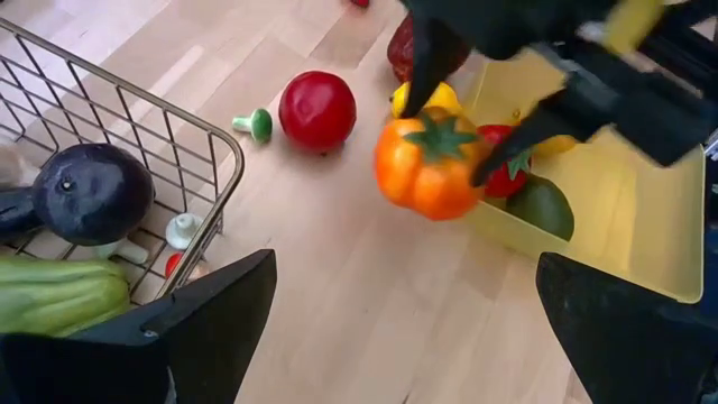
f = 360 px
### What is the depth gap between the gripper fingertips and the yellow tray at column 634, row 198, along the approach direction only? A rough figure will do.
The along-axis distance from the fingertips to the yellow tray at column 634, row 198 works out to 31 cm.

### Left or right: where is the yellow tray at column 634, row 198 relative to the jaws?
Measured against the claw, the yellow tray at column 634, row 198 lies right.

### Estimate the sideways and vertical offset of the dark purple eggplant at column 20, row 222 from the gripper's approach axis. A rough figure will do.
The in-plane displacement from the gripper axis to the dark purple eggplant at column 20, row 222 amounts to 25 cm left and 4 cm down.

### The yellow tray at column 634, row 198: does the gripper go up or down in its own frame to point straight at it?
In the tool frame, the vertical direction toward the yellow tray at column 634, row 198 is down.

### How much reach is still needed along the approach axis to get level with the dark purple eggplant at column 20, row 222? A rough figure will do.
To be level with the dark purple eggplant at column 20, row 222, the gripper must still advance 13 cm.

